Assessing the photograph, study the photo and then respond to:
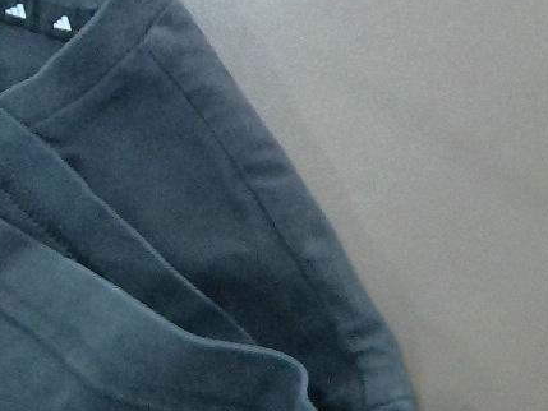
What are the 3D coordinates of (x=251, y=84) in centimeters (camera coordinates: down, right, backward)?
(-3.7, -0.7, -18.0)

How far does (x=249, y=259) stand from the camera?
168 millimetres

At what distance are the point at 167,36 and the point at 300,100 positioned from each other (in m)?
0.04

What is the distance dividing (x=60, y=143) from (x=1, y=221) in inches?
1.15

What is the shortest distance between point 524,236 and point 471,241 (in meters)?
0.01

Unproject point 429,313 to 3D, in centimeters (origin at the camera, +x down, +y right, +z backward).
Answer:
(3.0, 4.3, -16.8)

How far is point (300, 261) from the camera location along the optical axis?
0.547 feet

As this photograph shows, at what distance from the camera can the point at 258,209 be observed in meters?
0.17

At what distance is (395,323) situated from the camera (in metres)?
0.17

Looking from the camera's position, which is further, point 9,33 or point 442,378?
point 9,33

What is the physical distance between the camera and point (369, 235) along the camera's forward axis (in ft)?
0.56

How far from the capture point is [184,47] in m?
0.17

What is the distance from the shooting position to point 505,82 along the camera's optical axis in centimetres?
17.0

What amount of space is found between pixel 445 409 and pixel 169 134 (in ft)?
0.36

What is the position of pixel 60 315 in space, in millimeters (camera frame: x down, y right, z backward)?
(32, -61, -170)

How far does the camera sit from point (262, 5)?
18.2 centimetres

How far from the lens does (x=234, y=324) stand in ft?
0.55

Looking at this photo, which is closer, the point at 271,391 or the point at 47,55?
the point at 271,391

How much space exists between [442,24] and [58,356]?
14.7 cm
